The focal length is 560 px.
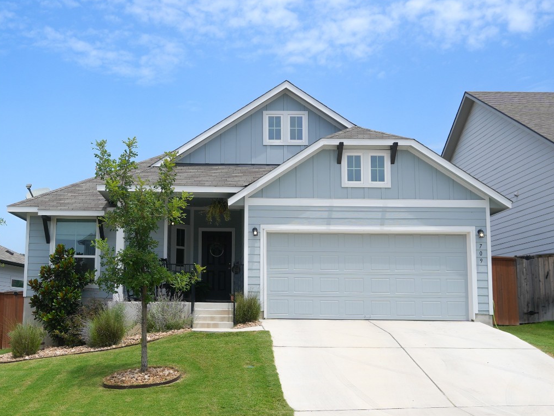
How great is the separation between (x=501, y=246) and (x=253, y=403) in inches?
577

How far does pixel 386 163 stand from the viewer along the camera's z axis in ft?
45.2

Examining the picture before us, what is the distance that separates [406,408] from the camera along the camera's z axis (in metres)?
7.83

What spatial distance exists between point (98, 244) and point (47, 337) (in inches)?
240

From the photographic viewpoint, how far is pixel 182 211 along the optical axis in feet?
53.9

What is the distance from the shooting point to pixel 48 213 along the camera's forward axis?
14.6 metres

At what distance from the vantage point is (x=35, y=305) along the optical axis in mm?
13764

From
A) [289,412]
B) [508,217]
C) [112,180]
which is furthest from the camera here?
[508,217]

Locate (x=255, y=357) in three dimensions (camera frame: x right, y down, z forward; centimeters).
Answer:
(-38, 265, 989)

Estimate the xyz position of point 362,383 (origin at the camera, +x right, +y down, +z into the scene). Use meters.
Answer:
(1.35, 2.79, 8.81)

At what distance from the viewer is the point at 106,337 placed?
469 inches

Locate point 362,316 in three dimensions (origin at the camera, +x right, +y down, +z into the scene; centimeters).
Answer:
(209, 264, 1347)

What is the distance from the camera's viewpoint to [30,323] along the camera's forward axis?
1422cm

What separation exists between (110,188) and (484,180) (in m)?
15.8

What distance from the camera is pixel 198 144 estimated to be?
16.7 m

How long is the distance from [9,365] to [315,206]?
749 centimetres

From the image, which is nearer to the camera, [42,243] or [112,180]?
[112,180]

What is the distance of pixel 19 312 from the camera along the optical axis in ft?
51.2

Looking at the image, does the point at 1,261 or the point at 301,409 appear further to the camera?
the point at 1,261

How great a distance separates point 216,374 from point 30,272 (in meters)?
8.25

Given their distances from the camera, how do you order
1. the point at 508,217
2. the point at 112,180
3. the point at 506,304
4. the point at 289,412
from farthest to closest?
the point at 508,217, the point at 506,304, the point at 112,180, the point at 289,412

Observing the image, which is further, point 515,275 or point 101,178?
point 515,275

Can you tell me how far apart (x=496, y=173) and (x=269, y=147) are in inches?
338
